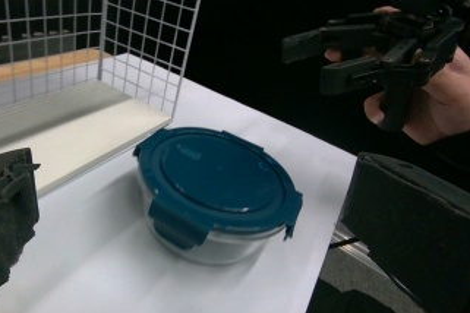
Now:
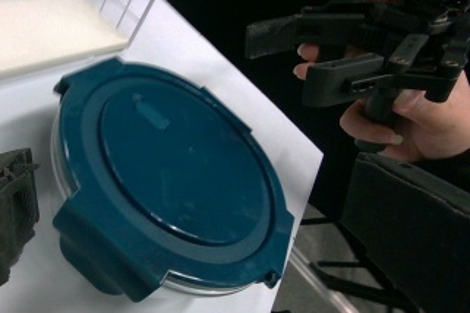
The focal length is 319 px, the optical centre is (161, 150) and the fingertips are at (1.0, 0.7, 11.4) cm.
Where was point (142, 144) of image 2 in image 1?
[187, 169]
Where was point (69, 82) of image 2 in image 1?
[140, 147]
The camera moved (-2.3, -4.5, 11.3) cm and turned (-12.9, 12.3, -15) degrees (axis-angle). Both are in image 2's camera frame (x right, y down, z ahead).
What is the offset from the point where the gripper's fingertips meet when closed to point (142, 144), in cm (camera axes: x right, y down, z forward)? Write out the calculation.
Match in image 1: (187, 169)
Lens distortion: small
Without the rotation = (187, 169) rotated by (12.9, -12.3, 15) degrees = (122, 94)
Shift in y = 94 - 144 = -50 px
Pixels from centre = 94 - 150 = -56 px
Depth = (focal length · move down - pixels from centre · move ahead) / shift = (319 · (-4.5) - (-56) · 11.3) / (-50) = (-1435.5 - (-632.8)) / (-50) = -802.7 / (-50) = 16.1 cm
Right of the camera = (x - centre x) · depth / focal length = (142 - 161) · 16.1 / 319 = -1.0 cm
Down from the camera = (y - centre y) · depth / focal length = (144 - 150) · 16.1 / 319 = -0.3 cm
Offset = (right, down, depth) - fingertips = (-1.0, -0.3, 16.1) - (1.0, 0.7, 11.4) = (-2.0, -1.0, 4.7) cm
Between the fingers? no
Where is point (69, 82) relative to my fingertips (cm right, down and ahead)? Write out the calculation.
Match in image 1: (140, 147)
Lens distortion: small
Without the rotation = (140, 147) rotated by (12.9, -12.3, 15) degrees = (79, 58)
Shift in y = 58 - 82 = -24 px
Pixels from centre = 58 - 150 = -92 px
Depth = (focal length · move down - pixels from centre · move ahead) / shift = (319 · (-4.5) - (-92) · 11.3) / (-24) = (-1435.5 - (-1039.6)) / (-24) = -395.9 / (-24) = 16.5 cm
Right of the camera = (x - centre x) · depth / focal length = (69 - 161) · 16.5 / 319 = -4.8 cm
Down from the camera = (y - centre y) · depth / focal length = (82 - 150) · 16.5 / 319 = -3.5 cm
Offset = (right, down, depth) - fingertips = (-4.8, -3.5, 16.5) - (1.0, 0.7, 11.4) = (-5.8, -4.2, 5.1) cm
Between the fingers? no
